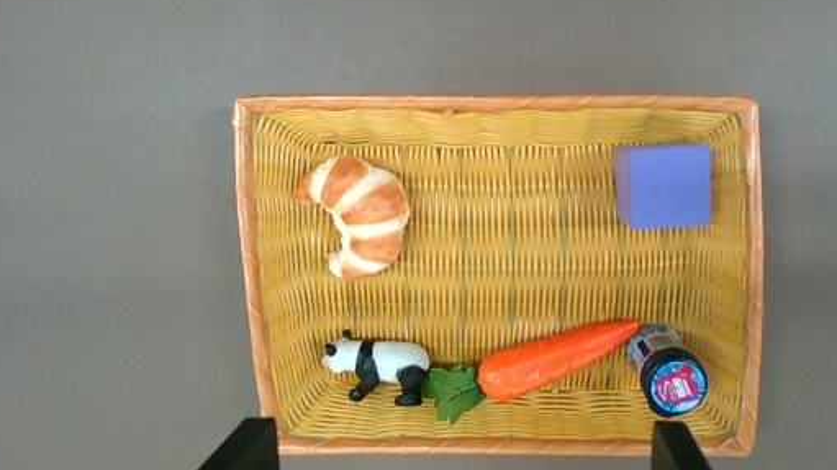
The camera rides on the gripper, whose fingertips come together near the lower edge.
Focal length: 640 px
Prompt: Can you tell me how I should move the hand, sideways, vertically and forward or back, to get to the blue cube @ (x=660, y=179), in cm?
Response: 12.6 right, 6.4 up and 31.5 forward

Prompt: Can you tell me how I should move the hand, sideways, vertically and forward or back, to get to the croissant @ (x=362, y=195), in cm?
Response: 9.9 left, 5.1 up and 32.9 forward

